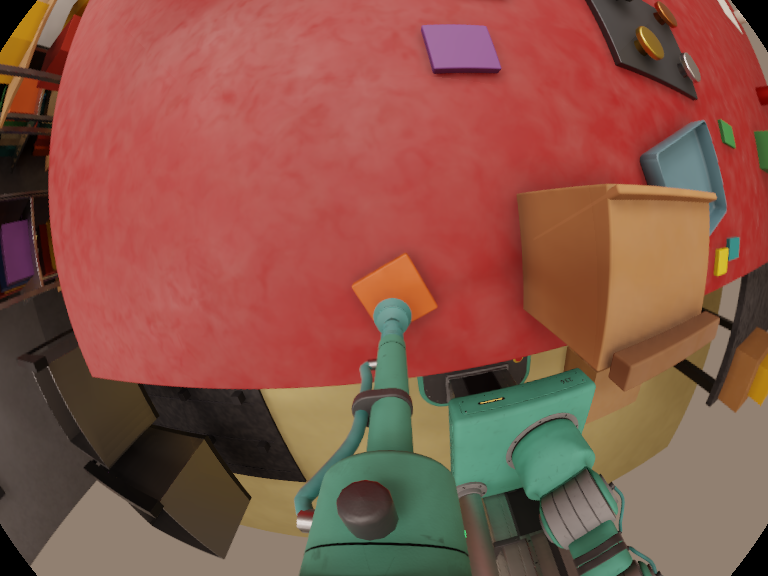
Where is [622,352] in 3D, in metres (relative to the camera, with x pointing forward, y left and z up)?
(0.121, -0.150, -0.041)

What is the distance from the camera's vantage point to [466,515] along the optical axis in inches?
15.73

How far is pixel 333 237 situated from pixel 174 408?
86.86 inches

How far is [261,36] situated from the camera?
18.9 cm

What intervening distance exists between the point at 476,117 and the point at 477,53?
0.237ft

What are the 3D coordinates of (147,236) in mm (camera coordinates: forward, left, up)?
(253, 306, 67)

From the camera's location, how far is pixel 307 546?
0.144ft

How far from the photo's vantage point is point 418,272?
0.248 meters

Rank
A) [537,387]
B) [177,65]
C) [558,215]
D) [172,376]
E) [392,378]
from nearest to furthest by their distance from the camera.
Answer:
[392,378] → [558,215] → [177,65] → [172,376] → [537,387]

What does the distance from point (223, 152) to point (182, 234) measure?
10.7 cm

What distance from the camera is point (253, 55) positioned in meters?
0.197

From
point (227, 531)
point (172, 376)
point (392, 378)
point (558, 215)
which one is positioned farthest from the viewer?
point (227, 531)

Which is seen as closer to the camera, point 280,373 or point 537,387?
point 280,373

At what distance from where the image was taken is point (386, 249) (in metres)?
0.251

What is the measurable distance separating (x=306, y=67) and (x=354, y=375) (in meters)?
0.334

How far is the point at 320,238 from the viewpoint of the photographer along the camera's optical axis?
250 mm

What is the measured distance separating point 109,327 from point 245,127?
416mm

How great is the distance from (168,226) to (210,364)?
18.3 cm

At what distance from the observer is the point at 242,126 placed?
0.221 metres

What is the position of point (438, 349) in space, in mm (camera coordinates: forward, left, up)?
(276, -57, -64)

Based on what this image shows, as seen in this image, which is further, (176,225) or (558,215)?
(176,225)

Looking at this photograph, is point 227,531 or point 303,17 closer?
point 303,17

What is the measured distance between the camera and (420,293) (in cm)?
24.8
